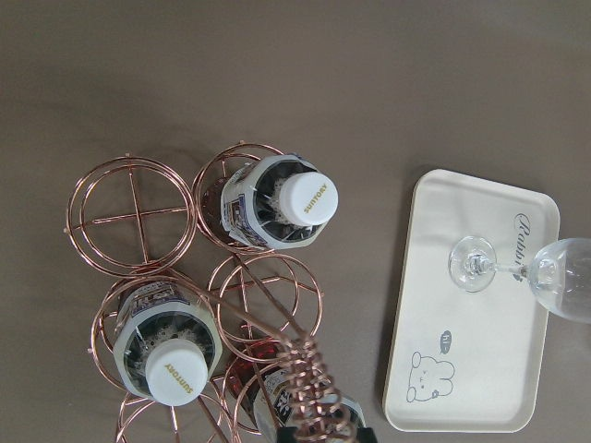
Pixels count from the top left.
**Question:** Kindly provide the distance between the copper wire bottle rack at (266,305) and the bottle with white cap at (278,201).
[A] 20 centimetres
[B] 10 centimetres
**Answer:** A

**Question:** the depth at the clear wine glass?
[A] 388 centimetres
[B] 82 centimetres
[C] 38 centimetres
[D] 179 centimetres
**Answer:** C

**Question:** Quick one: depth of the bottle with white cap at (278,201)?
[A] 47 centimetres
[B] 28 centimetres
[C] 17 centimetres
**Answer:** B

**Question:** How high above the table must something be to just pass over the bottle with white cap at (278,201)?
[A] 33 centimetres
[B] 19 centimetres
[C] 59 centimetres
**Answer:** B

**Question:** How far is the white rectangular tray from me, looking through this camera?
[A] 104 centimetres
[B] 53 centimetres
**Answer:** B

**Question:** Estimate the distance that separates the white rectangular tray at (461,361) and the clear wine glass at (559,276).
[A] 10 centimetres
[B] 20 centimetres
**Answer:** B

